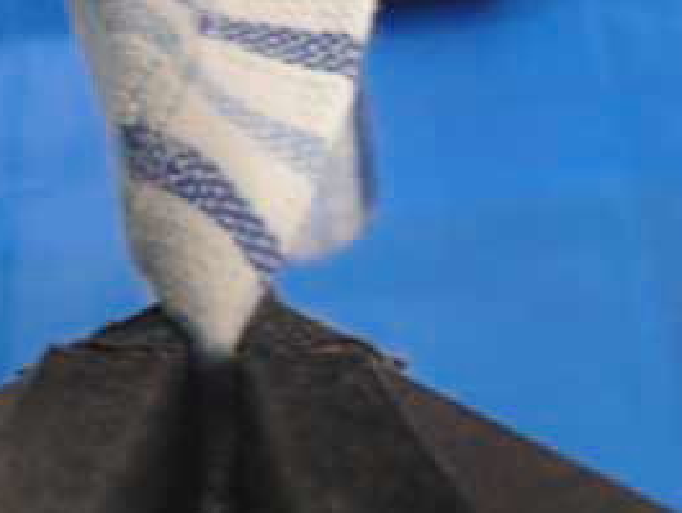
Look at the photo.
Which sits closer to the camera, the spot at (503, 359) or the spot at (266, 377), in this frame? The spot at (266, 377).
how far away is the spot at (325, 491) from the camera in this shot 10.3 centimeters.
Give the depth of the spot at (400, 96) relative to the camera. 70.9 centimeters.
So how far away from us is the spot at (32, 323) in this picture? 67.6 centimeters.
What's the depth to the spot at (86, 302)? 67.7 centimeters.
